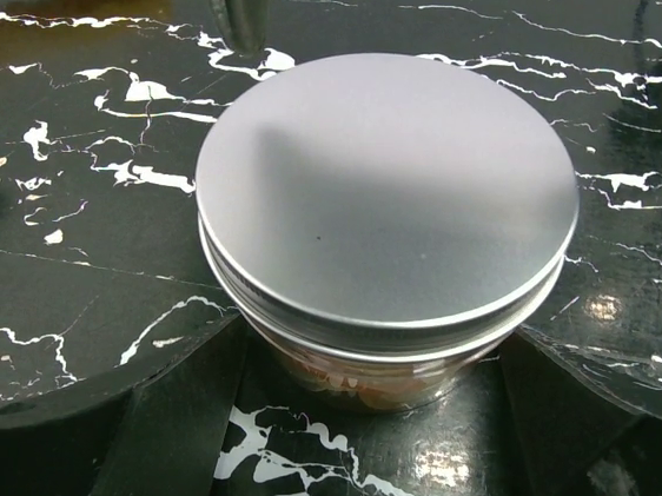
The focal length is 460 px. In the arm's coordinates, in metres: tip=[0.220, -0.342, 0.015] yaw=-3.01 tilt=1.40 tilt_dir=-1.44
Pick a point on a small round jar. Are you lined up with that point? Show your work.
Small round jar: pixel (388, 198)
Where the gripper would land, going straight down: (371, 332)
Gap right in the image ~ 0.003 m
Gap up in the image ~ 0.001 m
Image right, in the arm's axes = (cos(yaw), sin(yaw)) = (cos(-3.01), sin(-3.01)) = (-0.991, -0.131)
Image up, in the arm's axes = (-sin(yaw), cos(yaw)) = (0.131, -0.991)
Move = gap right * image right + gap up * image up = 0.003 * (-0.991, -0.131) + 0.001 * (0.131, -0.991) = (-0.003, -0.001) m
Goal = tip + move = (0.220, -0.342) + (-0.003, -0.001) = (0.217, -0.343) m
Length of the move = sqrt((-0.003)**2 + (-0.001)**2) = 0.003 m
Lined up (within 0.02 m)? 0.003 < 0.02, so yes
